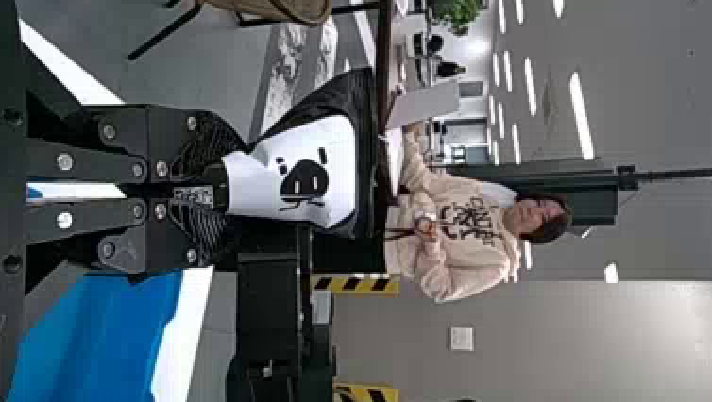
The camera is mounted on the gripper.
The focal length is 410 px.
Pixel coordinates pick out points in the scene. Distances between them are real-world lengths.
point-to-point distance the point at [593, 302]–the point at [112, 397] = 2.33 metres
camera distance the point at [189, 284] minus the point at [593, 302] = -1.51 metres
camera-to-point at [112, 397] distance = 0.45 metres
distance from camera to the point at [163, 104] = 1.69 metres
